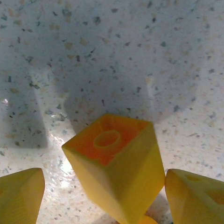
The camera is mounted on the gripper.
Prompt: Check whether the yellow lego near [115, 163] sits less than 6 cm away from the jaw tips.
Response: Yes

